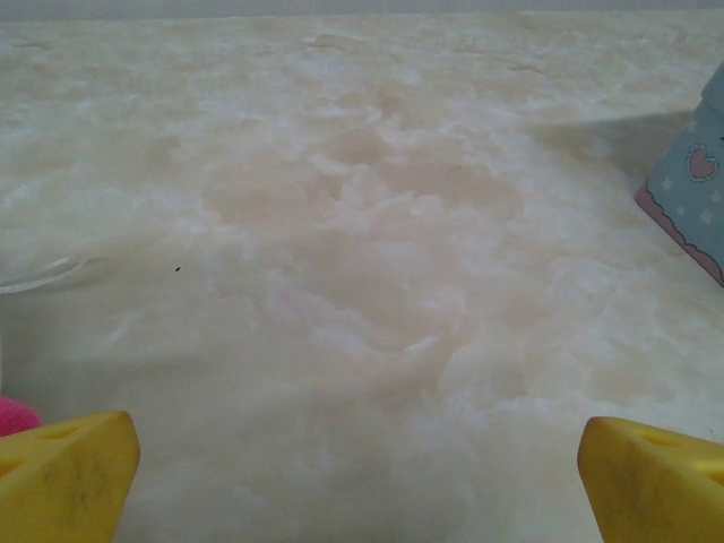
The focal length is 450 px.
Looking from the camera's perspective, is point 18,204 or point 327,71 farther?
point 327,71

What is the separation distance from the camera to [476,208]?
0.234 m

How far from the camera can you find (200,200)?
8.83 inches

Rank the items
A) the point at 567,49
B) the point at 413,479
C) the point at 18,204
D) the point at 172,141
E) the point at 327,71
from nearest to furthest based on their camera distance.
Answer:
the point at 413,479 < the point at 18,204 < the point at 172,141 < the point at 327,71 < the point at 567,49

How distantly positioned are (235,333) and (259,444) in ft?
0.151

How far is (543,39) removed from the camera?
0.388m

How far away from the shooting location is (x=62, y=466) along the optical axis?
2.84 inches

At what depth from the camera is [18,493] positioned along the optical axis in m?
0.063

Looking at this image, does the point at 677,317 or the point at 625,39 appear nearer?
the point at 677,317

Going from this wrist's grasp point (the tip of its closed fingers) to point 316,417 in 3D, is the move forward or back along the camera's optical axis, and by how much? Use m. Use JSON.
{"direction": "forward", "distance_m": 0.062}

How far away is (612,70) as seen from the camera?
14.01 inches

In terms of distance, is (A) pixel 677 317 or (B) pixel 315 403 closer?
(B) pixel 315 403

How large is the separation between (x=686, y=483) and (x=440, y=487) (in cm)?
8.9

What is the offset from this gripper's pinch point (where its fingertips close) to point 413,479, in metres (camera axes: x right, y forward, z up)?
(0.018, 0.051, -0.032)

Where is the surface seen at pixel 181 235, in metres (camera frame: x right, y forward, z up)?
(-0.081, 0.208, 0.018)

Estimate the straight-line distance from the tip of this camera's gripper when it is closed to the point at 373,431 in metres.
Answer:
0.064

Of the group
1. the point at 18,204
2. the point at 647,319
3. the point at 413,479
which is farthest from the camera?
the point at 18,204

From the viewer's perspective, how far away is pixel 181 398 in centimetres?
15.7

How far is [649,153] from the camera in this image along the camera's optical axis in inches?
11.03

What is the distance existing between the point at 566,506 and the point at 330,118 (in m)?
0.238

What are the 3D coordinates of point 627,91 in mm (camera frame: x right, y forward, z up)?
(207, 334, 140)

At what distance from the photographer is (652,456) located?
0.073 m

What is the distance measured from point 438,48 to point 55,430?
37.3 centimetres

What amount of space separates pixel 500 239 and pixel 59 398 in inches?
7.78

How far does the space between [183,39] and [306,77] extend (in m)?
0.110

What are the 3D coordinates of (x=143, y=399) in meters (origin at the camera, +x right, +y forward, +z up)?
(-0.074, 0.156, -0.044)

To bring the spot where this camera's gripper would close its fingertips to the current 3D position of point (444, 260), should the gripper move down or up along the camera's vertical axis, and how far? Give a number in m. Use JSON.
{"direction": "up", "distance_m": 0.041}
